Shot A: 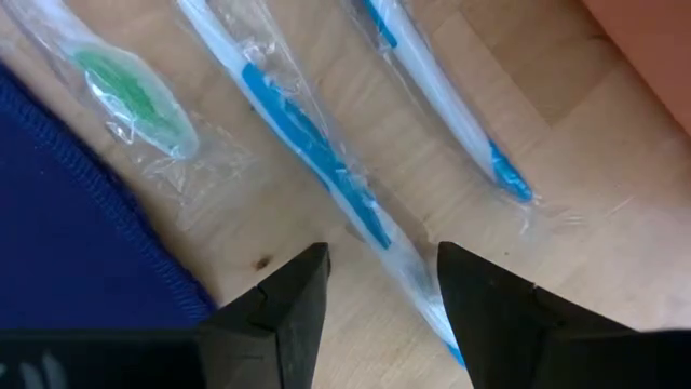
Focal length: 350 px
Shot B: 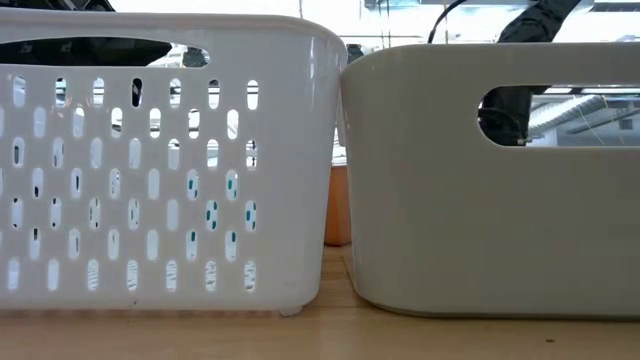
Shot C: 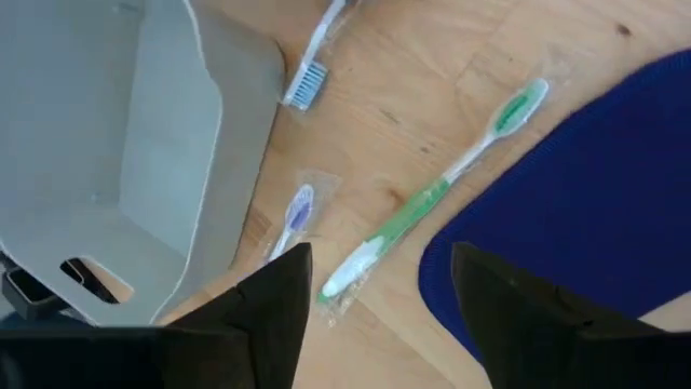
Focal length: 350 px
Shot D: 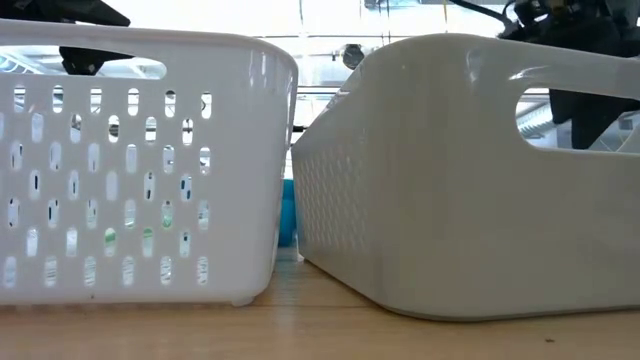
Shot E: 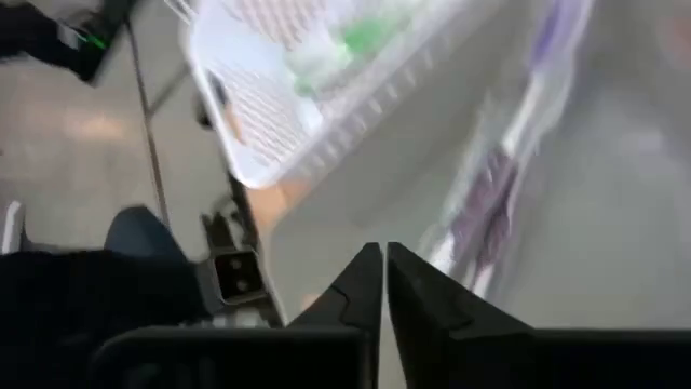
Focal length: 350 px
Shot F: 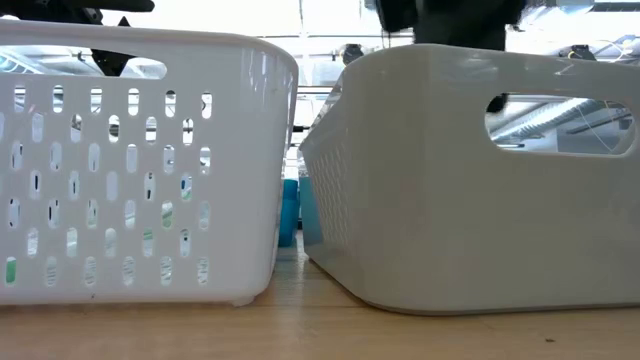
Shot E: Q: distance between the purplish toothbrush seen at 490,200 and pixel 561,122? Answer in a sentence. A string stretched from the purplish toothbrush seen at 490,200 to pixel 561,122 would measure 5.5 centimeters.
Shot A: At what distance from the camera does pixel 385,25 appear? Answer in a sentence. The image puts pixel 385,25 at a depth of 8.9 centimeters.
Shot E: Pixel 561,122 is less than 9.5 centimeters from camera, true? No
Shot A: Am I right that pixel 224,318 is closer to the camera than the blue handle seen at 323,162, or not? Yes
